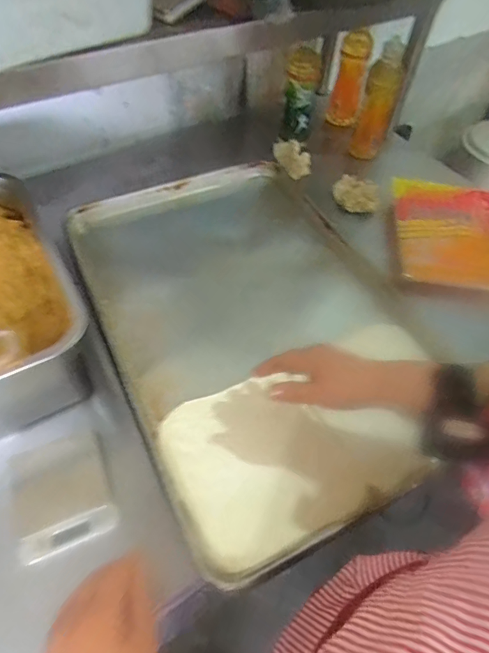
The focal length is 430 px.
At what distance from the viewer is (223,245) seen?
0.715 meters

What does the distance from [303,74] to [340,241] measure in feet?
1.239

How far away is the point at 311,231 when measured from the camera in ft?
2.374

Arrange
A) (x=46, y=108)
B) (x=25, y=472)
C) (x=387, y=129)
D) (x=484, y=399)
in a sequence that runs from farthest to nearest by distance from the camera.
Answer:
(x=387, y=129), (x=46, y=108), (x=25, y=472), (x=484, y=399)

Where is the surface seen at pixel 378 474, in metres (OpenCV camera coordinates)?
(0.155, 0.170, 0.494)

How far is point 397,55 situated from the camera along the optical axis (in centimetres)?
83.8

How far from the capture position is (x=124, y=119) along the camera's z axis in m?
0.900

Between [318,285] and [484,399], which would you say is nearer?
[484,399]

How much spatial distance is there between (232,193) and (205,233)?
105mm

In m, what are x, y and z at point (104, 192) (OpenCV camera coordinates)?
(-0.281, -0.270, 0.859)

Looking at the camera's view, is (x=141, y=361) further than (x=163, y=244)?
No

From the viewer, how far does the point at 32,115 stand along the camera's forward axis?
2.728 ft

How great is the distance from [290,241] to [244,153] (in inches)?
16.94

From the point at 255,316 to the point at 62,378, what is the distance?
28.6 cm

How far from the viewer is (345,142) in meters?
1.055

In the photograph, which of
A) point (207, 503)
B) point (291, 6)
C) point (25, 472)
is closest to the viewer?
point (207, 503)

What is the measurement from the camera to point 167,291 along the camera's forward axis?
67.1cm

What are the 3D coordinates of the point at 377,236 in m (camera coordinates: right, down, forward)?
(0.238, -0.161, 0.764)

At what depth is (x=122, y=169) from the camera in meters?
0.852

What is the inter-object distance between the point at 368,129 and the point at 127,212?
0.568m

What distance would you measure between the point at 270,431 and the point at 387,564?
184mm

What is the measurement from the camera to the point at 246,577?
0.409 m

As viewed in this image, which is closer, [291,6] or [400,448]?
[400,448]
